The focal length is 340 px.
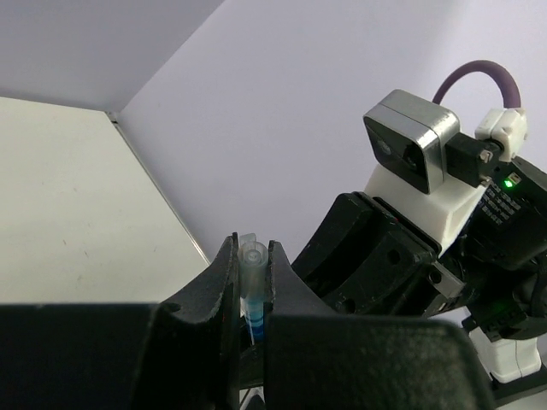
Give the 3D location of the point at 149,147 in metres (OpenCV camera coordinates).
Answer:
(-0.313, -0.153, 0.854)

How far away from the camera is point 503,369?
0.38 meters

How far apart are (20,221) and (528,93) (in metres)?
0.89

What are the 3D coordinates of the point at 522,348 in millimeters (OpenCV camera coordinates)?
(275, 156, 364)

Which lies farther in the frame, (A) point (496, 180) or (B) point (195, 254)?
(B) point (195, 254)

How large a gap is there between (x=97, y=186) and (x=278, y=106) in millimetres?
411

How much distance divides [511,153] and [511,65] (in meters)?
0.62

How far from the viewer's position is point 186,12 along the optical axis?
2.318 feet

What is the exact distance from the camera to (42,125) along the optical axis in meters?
0.62

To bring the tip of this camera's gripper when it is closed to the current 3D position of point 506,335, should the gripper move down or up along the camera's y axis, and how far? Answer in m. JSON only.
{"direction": "down", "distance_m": 0.078}

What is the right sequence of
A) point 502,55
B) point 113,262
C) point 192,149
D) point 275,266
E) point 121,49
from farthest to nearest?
point 192,149, point 121,49, point 502,55, point 113,262, point 275,266

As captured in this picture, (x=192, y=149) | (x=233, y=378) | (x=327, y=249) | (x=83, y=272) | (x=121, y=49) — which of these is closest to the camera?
(x=233, y=378)

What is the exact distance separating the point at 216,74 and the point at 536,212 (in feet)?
2.37

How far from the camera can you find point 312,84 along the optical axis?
0.72 m

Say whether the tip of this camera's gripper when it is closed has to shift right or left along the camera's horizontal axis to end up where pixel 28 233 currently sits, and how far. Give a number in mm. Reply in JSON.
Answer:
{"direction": "left", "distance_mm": 352}

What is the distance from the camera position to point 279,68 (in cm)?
73.4

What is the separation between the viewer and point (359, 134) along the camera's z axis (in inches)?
27.85

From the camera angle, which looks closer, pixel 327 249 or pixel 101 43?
pixel 327 249

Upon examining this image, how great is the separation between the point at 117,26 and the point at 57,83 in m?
0.17

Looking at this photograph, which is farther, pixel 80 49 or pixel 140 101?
pixel 140 101

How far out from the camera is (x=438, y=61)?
647 millimetres

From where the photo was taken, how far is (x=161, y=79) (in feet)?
2.68

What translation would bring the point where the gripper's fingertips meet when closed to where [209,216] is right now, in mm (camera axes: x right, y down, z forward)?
(-149, 5, 683)

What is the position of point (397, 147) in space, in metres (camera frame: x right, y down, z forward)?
(0.061, -0.030, 0.164)

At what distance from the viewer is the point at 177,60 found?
79.8cm

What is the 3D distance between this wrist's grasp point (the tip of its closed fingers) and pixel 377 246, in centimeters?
6.1

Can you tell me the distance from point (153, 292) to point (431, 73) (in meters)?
0.68
